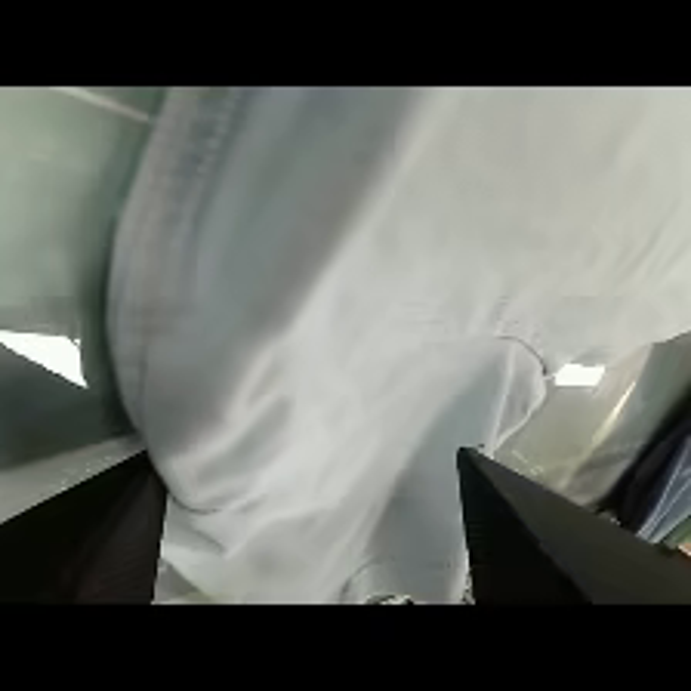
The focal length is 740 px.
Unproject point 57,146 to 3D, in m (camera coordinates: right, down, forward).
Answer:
(-0.042, -0.033, 0.116)

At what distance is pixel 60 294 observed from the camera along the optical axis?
5.24 inches

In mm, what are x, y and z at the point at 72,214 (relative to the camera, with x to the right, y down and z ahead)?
(-42, -24, 125)

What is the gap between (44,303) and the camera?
5.19 inches

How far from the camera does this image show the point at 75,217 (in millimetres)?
126

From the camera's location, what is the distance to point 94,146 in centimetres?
12.0

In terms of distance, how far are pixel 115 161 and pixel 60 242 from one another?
0.66 inches

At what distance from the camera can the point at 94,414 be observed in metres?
0.16

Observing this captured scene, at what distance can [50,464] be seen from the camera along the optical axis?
15.6 cm

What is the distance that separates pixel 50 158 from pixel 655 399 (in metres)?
0.48

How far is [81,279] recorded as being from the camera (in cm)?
13.4

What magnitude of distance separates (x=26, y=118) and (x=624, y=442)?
0.50m

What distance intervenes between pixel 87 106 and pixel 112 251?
0.092 feet

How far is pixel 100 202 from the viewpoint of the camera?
0.418 feet

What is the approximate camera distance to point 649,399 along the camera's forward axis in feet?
1.62

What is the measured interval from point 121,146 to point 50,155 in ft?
0.04

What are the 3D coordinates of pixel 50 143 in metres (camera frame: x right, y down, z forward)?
(-0.042, -0.033, 0.115)

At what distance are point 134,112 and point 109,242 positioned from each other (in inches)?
0.96
